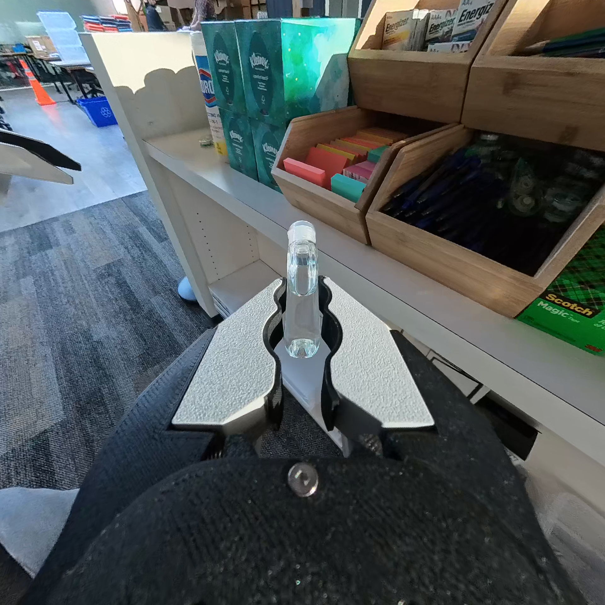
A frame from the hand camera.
Is the spot at [499, 422] nearer than 80cm to the camera or not? Reply YES or NO. Answer: YES.
How far away does the spot at [123, 288] sit from the point where this was shot? Answer: About 156.4cm from the camera.
Which one is closer up, the spot at [115, 419] or the spot at [118, 350]? Answer: That would be the spot at [115, 419].
For the spot at [125, 80] and the spot at [381, 105], how much farther from the camera is the first? Answer: 25.4cm farther.
Could you estimate how far the spot at [445, 385] is from the camera? Answer: About 7.3cm from the camera.
Straight-line distance, the spot at [123, 288] to the spot at [115, 419]? Answer: Around 84.4cm, point to point.
